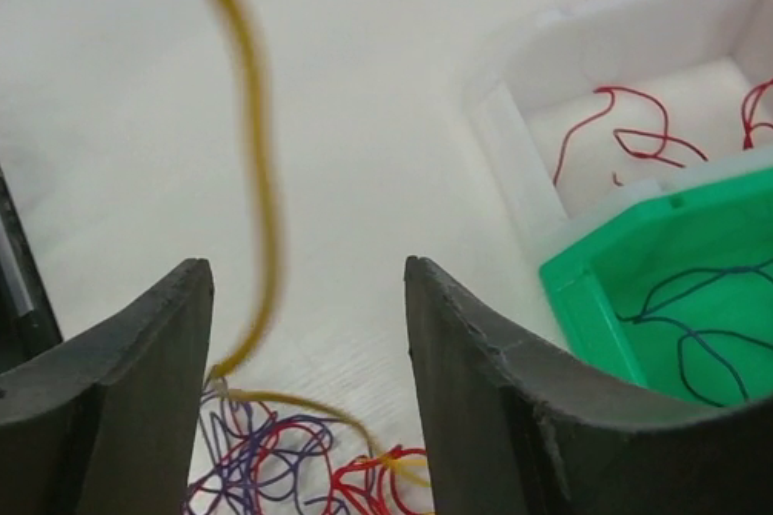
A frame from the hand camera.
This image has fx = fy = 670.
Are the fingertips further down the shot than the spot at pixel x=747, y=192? yes
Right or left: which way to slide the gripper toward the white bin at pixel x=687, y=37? right
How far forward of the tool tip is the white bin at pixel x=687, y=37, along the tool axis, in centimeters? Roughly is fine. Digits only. 23
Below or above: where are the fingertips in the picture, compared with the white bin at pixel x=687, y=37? below
